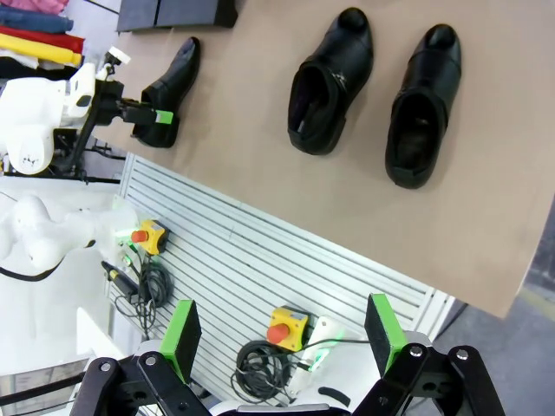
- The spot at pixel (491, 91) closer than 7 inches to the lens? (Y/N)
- N.
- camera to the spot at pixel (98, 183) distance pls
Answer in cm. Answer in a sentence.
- The spot at pixel (98, 183) lies at roughly 115.4 centimetres from the camera.
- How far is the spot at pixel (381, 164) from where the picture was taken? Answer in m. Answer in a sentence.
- The camera is separated from the spot at pixel (381, 164) by 0.476 metres.
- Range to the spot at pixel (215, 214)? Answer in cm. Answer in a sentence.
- The z-distance from the camera to the spot at pixel (215, 214) is 81.2 centimetres.
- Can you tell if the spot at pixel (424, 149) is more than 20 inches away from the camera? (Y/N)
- N.
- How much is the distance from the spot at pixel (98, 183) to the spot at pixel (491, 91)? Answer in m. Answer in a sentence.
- The vector from the spot at pixel (98, 183) to the spot at pixel (491, 91) has a length of 1.319 metres.
